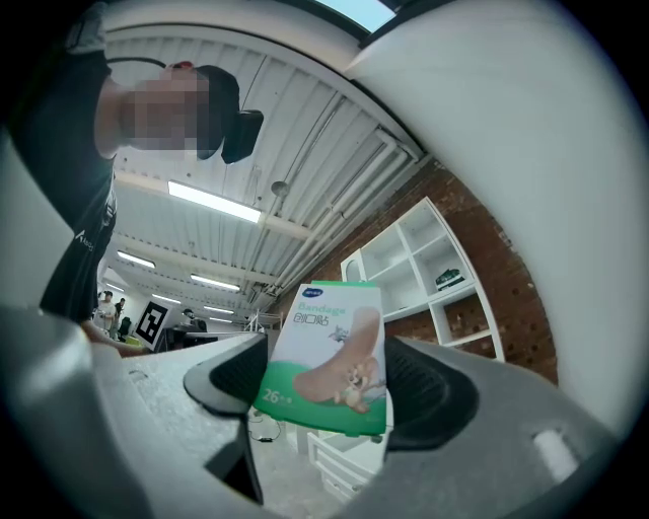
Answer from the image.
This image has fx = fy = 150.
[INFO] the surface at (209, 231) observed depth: 2.41 m
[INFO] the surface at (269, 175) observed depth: 1.71 m
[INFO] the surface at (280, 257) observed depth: 3.24 m
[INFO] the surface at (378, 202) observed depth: 1.76 m
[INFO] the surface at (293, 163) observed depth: 1.62 m
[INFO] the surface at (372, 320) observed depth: 0.10 m
